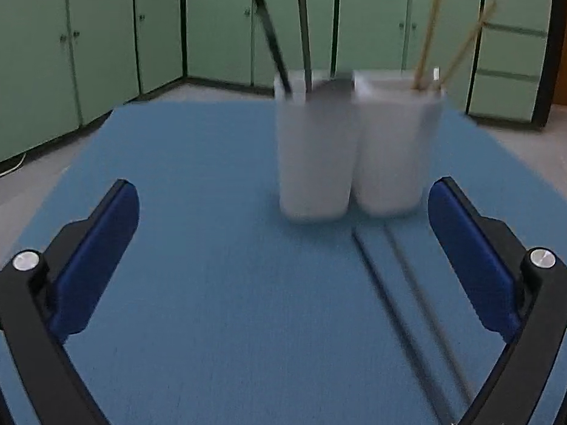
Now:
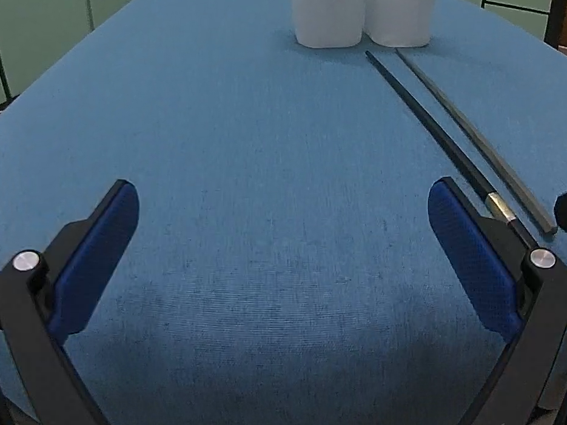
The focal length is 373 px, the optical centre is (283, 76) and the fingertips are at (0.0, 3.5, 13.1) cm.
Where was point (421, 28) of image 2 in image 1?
[413, 191]
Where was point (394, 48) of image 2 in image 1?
[382, 220]
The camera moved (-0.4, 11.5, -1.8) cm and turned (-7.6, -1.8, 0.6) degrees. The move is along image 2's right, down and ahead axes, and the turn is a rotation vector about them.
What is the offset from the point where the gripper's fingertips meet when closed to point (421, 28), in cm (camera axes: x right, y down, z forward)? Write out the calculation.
Match in image 1: (413, 191)
Lens distortion: too large to triangulate
Depth: about 34.9 cm
Right of the camera: about 13.6 cm
Down from the camera: about -4.8 cm
From the fingertips = (right, down, depth) - fingertips = (13.6, -4.8, 34.9) - (0.0, 3.5, 13.1) = (13.6, -8.3, 21.8) cm
Between the fingers? no
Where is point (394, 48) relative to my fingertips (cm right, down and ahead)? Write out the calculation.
Match in image 1: (382, 220)
Lens distortion: too large to triangulate
Depth: about 35.2 cm
Right of the camera: about 10.8 cm
Down from the camera: about -2.7 cm
From the fingertips = (right, down, depth) - fingertips = (10.8, -2.7, 35.2) - (0.0, 3.5, 13.1) = (10.8, -6.2, 22.1) cm
Between the fingers? no
